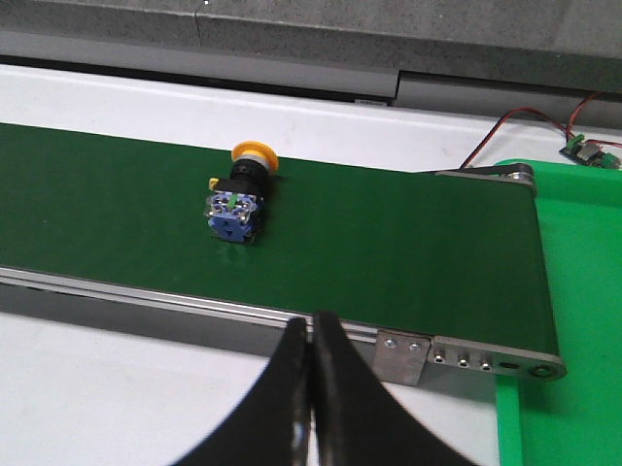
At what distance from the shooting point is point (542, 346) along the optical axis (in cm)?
29.1

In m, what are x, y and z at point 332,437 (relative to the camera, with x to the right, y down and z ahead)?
(0.004, 0.032, 0.070)

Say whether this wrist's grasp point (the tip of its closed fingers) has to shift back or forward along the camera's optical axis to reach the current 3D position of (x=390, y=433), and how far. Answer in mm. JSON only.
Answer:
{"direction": "back", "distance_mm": 50}

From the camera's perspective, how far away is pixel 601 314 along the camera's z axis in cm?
37.9

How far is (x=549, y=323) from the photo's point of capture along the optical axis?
0.991 ft

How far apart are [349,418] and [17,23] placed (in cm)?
65.0

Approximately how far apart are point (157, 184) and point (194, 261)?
86 millimetres

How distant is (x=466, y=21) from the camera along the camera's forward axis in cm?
49.8

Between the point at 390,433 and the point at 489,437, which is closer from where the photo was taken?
the point at 390,433

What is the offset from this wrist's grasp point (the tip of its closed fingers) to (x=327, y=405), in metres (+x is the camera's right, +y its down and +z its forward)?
(0.000, -0.001, -0.037)

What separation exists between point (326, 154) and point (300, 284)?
0.217 m

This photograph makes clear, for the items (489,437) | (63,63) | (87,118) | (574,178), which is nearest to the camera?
(489,437)

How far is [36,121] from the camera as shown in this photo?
55.2cm

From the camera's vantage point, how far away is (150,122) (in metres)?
0.546

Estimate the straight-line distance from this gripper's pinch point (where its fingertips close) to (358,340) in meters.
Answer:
0.203

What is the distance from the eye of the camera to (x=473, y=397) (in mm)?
340

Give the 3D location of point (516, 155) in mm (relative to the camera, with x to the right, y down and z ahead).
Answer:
(218, -69, 503)

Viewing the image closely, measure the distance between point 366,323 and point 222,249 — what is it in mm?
116

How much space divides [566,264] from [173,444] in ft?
1.117

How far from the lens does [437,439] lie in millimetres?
66

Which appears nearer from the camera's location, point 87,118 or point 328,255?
point 328,255

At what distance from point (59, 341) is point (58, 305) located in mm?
28

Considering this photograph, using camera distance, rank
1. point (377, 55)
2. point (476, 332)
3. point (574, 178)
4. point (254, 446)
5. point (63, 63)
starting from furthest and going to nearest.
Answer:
point (63, 63) > point (377, 55) > point (574, 178) > point (476, 332) > point (254, 446)

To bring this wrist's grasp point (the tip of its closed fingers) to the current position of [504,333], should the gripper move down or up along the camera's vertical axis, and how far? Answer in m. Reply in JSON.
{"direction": "down", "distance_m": 0.037}

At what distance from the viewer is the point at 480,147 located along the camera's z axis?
49.5cm

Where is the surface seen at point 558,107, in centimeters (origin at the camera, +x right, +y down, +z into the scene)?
(27.1, -12.4, 52.3)

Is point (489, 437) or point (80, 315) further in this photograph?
point (80, 315)
